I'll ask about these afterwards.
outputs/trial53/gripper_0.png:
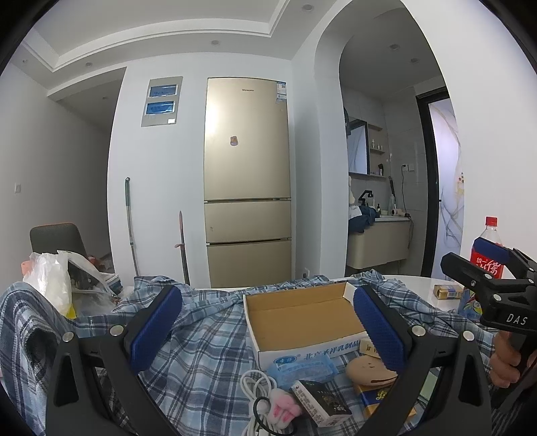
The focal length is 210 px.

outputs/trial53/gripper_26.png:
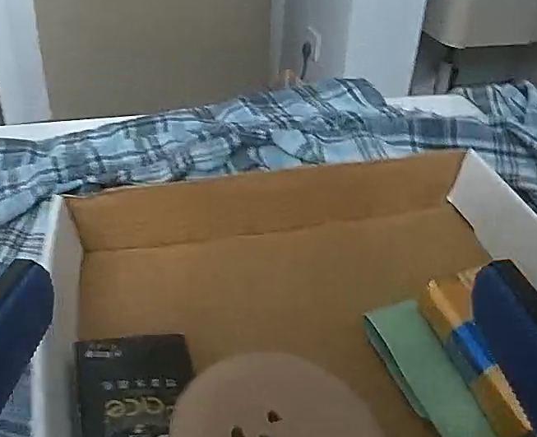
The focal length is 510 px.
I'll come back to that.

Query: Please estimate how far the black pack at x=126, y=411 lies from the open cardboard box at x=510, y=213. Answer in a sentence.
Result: In the real scene, the black pack at x=126, y=411 and the open cardboard box at x=510, y=213 are separated by 0.22 m, point to point.
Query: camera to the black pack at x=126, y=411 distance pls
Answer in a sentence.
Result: From the viewpoint of this photo, the black pack at x=126, y=411 is 0.17 m away.
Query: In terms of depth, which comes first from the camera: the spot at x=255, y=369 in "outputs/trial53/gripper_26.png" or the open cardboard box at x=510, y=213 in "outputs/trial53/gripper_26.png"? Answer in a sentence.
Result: Between the spot at x=255, y=369 in "outputs/trial53/gripper_26.png" and the open cardboard box at x=510, y=213 in "outputs/trial53/gripper_26.png", the lens is nearest to the spot at x=255, y=369 in "outputs/trial53/gripper_26.png".
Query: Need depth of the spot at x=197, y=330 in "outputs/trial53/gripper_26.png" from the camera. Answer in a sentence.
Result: The distance between the lens and the spot at x=197, y=330 in "outputs/trial53/gripper_26.png" is 0.23 m.
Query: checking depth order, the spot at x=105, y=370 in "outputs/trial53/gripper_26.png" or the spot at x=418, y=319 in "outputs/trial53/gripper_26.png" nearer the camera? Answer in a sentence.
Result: Between the spot at x=418, y=319 in "outputs/trial53/gripper_26.png" and the spot at x=105, y=370 in "outputs/trial53/gripper_26.png", the nearer to the camera turns out to be the spot at x=105, y=370 in "outputs/trial53/gripper_26.png".
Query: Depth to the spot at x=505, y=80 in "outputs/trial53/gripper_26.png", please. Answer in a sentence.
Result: Looking through the camera, the spot at x=505, y=80 in "outputs/trial53/gripper_26.png" is about 2.13 m away.
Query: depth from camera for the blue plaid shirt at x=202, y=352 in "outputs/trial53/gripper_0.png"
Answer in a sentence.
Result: The estimated depth of the blue plaid shirt at x=202, y=352 in "outputs/trial53/gripper_0.png" from the camera is 0.26 m.
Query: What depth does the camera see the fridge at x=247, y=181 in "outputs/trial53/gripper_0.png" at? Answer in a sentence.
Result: The camera sees the fridge at x=247, y=181 in "outputs/trial53/gripper_0.png" at a depth of 1.18 m.
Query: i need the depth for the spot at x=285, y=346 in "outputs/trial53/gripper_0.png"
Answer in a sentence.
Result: Judging by eye, the spot at x=285, y=346 in "outputs/trial53/gripper_0.png" is 0.29 m from the camera.
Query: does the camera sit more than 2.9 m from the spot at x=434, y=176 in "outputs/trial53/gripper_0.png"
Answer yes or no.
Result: No
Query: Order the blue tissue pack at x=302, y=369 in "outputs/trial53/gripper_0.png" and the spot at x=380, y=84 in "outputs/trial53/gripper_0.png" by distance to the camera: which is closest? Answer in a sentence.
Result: Of the blue tissue pack at x=302, y=369 in "outputs/trial53/gripper_0.png" and the spot at x=380, y=84 in "outputs/trial53/gripper_0.png", the shallower in depth is the blue tissue pack at x=302, y=369 in "outputs/trial53/gripper_0.png".
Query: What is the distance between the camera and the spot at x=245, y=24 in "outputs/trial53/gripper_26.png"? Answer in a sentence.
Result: The distance between the lens and the spot at x=245, y=24 in "outputs/trial53/gripper_26.png" is 1.06 m.
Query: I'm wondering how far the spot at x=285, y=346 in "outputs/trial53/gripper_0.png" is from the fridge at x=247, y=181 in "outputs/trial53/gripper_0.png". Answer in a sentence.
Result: Going straight from the fridge at x=247, y=181 in "outputs/trial53/gripper_0.png" to the spot at x=285, y=346 in "outputs/trial53/gripper_0.png" covers 1.01 m.
